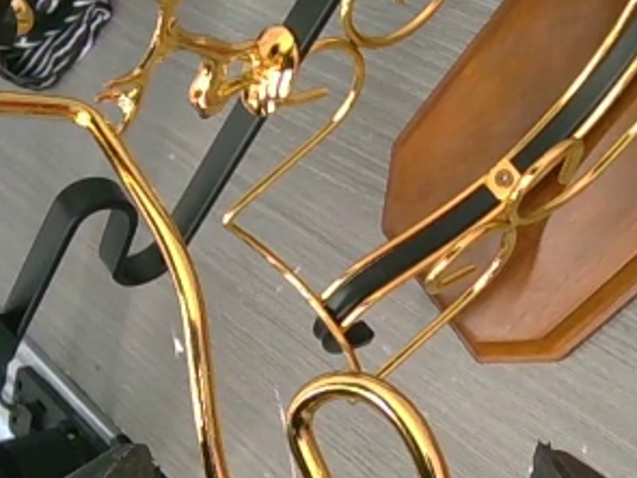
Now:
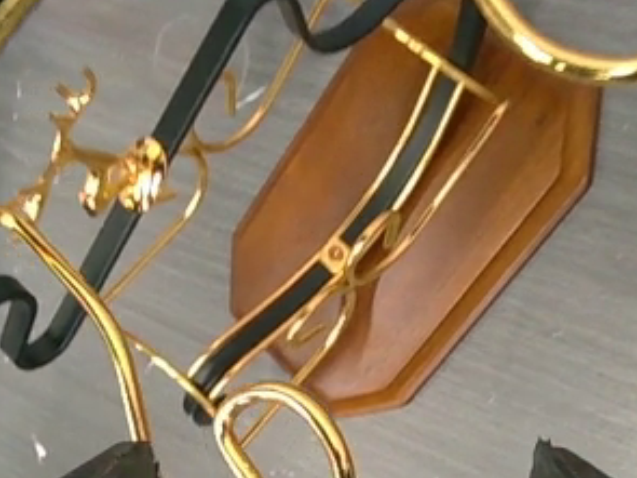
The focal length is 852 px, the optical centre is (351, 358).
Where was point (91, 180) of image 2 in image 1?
[203, 74]
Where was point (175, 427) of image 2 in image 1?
[309, 344]
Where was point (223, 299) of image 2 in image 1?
[376, 214]
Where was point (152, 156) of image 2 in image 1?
[282, 49]
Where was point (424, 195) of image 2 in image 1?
[618, 121]
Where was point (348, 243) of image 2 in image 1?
[519, 170]
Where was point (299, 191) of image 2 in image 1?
[472, 100]
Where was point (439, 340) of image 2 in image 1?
[612, 292]
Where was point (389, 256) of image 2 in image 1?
[563, 193]
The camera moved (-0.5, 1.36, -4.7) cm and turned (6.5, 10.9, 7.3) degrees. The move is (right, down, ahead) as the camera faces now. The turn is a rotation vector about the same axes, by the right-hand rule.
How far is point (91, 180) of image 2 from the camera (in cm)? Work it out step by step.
Match in image 1: (203, 74)
Lens distortion: small
Without the rotation = (203, 74) rotated by (-6.5, -10.9, -7.3) degrees = (5, 197)
Disparity in x = 5 - 91 = -86 px
Pixels from centre = 5 - 351 = -346 px
Depth = (focal length · move right - pixels from centre · move ahead) / disparity = (852 · (-0.5) - (-346) · (-4.7)) / (-86) = (-426 - 1626.2) / (-86) = -2052.2 / (-86) = 23.9 cm
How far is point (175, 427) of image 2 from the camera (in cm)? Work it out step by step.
Match in image 1: (309, 344)
Lens distortion: small
Without the rotation = (309, 344) rotated by (-6.5, -10.9, -7.3) degrees = (147, 458)
Disparity in y = 458 - 427 = 31 px
Pixels from centre = 458 - 358 = 100 px
Depth = (focal length · move down - pixels from centre · move ahead) / disparity = (852 · 1.36 - 100 · (-4.7)) / 31 = (1158.72 - (-470)) / 31 = 1628.72 / 31 = 52.5 cm
